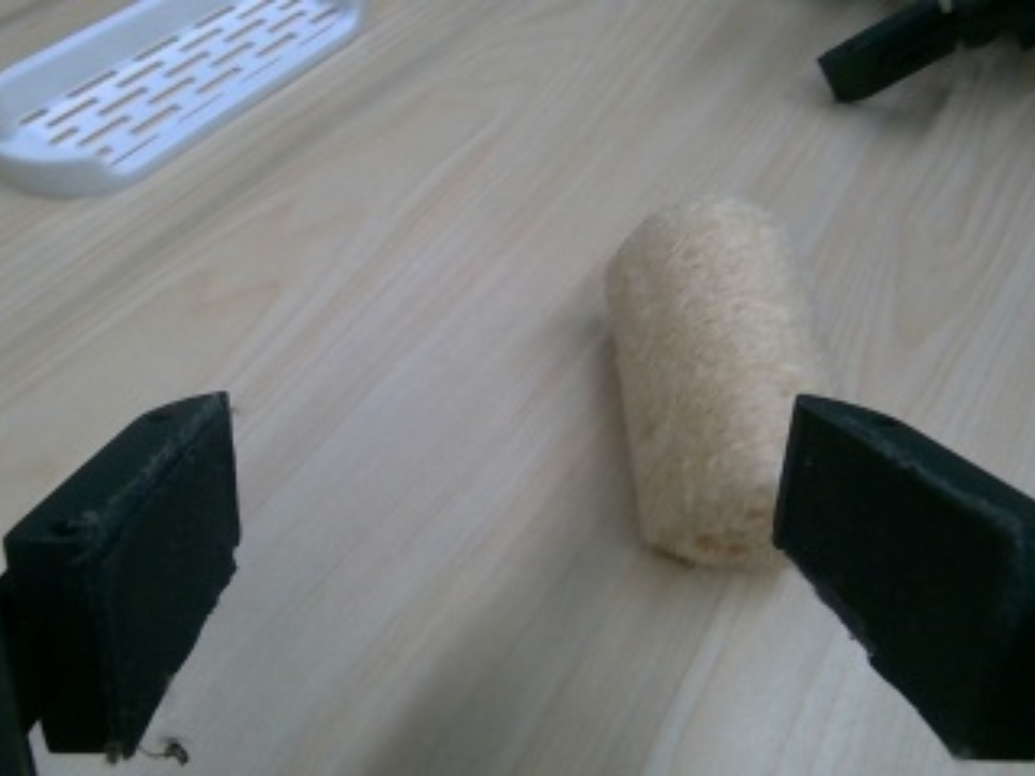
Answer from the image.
Direction check: does moving the small white slotted tray at [111, 101] to the cream fuzzy roll mean going left or right in the image? -> right
Would getting the cream fuzzy roll to the small white slotted tray at [111, 101] involve moving it closer to the camera or farther from the camera? -> farther
Is the width of the cream fuzzy roll over 1 inch? Yes or no? -> yes
For the cream fuzzy roll to reach the small white slotted tray at [111, 101], which vertical direction in the image does it need to move? -> up
